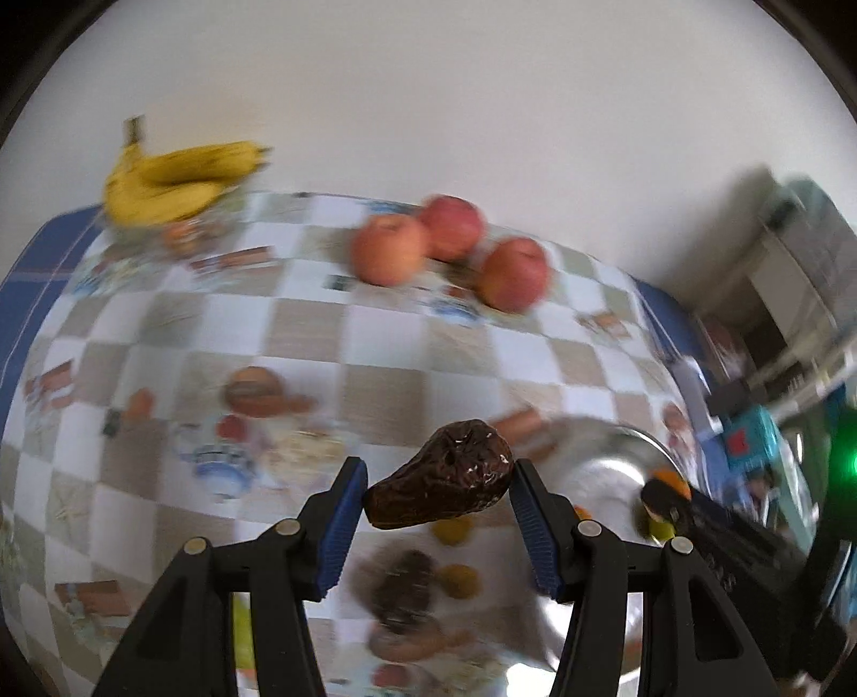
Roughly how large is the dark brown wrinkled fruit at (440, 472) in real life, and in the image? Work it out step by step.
Physical span ≈ 5.2 cm
Edges: (367, 490), (512, 455)
Apparent span = √((512 − 367)² + (490 − 455)²) = 149 px
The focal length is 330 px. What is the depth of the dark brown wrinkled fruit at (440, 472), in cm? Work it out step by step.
Depth = focal length × physical span / apparent span = 330 × 5.2 / 149 = 11.5 cm
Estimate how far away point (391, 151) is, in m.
0.319
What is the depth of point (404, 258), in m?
0.270
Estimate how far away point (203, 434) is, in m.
0.189
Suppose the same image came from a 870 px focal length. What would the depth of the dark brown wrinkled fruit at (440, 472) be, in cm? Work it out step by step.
Depth = focal length × physical span / apparent span = 870 × 5.2 / 149 = 30.4 cm
